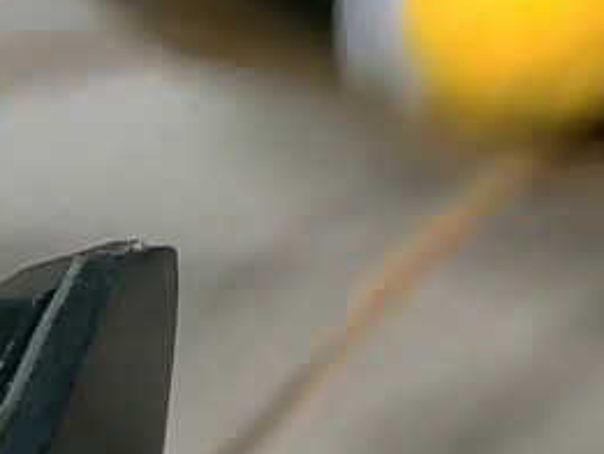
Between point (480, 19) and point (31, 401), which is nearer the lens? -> point (31, 401)
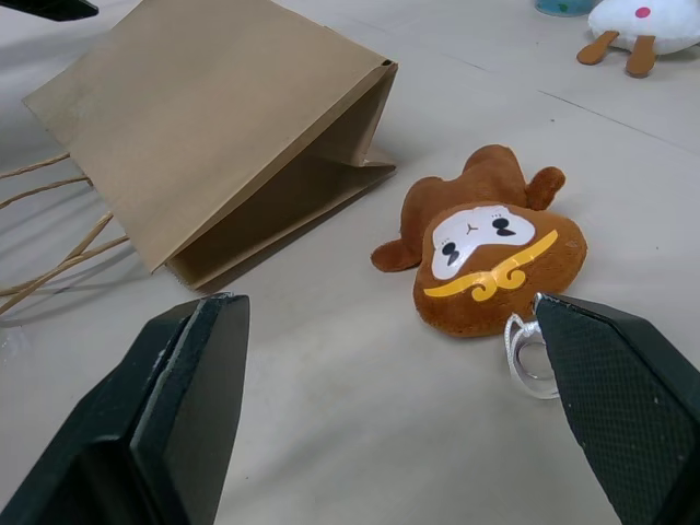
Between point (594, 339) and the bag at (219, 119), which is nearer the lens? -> point (594, 339)
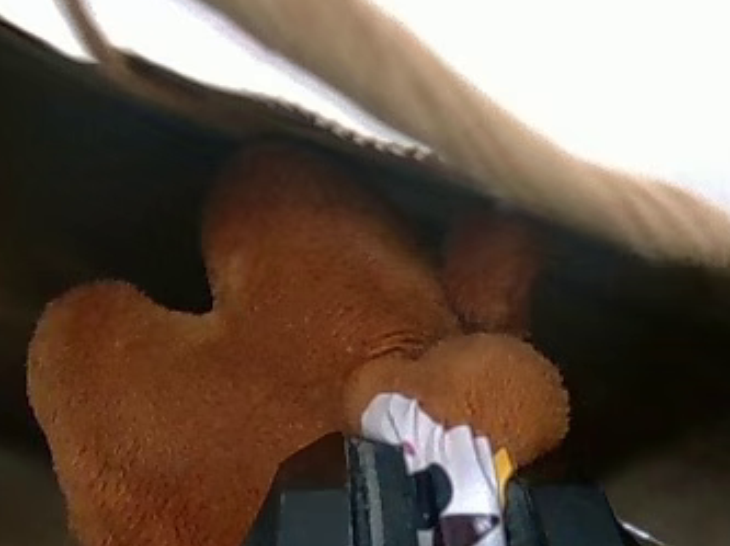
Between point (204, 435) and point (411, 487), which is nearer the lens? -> point (411, 487)
